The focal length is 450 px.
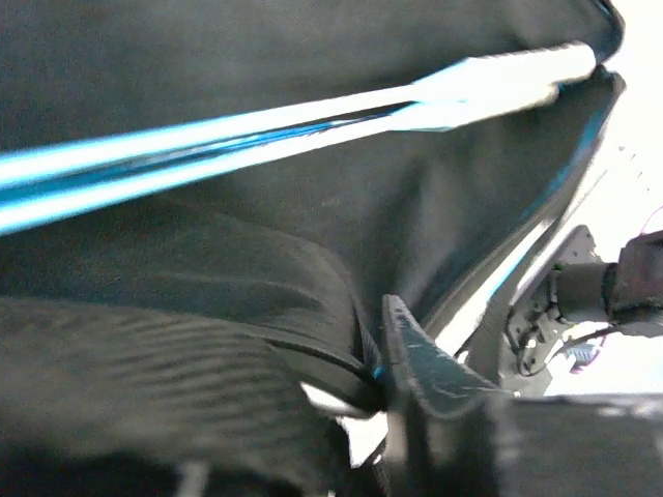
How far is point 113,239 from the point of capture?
0.19 metres

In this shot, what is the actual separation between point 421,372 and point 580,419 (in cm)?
5.3

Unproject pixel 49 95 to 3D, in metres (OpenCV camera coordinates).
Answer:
(-0.117, -0.064, 0.195)

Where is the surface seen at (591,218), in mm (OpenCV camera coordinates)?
(324, -37, 533)

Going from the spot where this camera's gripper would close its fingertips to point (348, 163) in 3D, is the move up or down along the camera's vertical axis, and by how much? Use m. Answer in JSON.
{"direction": "up", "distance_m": 0.067}

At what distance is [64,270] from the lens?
0.584 feet

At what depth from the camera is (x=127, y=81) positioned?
0.21 metres

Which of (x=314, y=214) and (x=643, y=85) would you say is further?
(x=643, y=85)

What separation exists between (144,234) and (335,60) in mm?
142

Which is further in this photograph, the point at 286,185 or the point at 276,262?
the point at 286,185

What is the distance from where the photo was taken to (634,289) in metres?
0.37

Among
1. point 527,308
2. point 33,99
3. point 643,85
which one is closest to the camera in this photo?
point 33,99

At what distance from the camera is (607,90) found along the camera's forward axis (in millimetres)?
295

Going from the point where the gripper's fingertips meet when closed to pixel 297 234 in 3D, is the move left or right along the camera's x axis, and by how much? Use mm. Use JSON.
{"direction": "left", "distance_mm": 27}

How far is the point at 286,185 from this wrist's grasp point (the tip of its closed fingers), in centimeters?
10.4

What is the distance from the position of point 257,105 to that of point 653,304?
35.5 centimetres

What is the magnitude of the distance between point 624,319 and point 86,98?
17.08 inches

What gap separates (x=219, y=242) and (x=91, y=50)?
98 millimetres

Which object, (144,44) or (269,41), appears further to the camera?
(269,41)

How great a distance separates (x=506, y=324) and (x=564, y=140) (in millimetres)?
200

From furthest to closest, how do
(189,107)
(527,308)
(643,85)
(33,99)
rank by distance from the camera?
(643,85), (527,308), (189,107), (33,99)

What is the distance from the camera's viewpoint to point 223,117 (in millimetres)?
229

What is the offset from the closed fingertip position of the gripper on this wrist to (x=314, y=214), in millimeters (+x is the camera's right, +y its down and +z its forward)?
(-19, -37, 88)

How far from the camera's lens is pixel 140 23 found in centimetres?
20.7

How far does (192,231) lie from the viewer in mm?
206

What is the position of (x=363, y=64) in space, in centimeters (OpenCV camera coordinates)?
(1.9, -10.7, 25.9)

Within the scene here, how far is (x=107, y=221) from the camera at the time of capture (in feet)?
0.63
